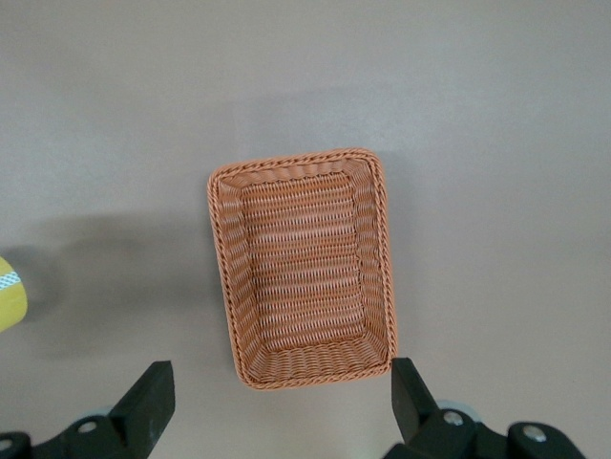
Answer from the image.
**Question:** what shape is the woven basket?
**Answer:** rectangular with rounded corners

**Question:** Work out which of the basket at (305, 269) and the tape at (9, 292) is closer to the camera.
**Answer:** tape

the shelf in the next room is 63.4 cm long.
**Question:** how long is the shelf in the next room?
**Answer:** 63.4 cm

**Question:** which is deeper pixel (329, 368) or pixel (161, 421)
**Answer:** pixel (329, 368)

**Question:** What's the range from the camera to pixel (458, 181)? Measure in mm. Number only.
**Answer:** 566

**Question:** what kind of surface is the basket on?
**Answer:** a plain grey surface

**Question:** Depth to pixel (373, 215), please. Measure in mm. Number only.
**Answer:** 521

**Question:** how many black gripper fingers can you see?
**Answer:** two

